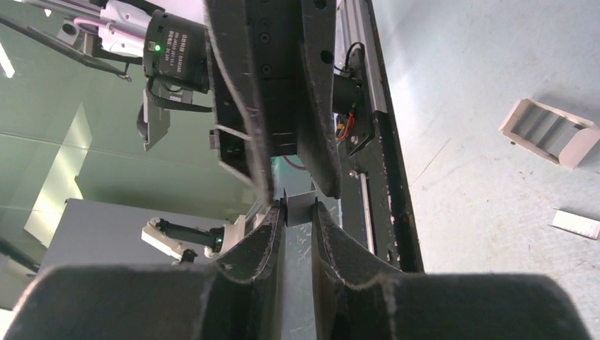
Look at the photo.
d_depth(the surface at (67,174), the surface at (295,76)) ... 159 centimeters
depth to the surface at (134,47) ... 38 centimeters
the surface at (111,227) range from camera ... 190 centimeters
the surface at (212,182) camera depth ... 192 centimeters
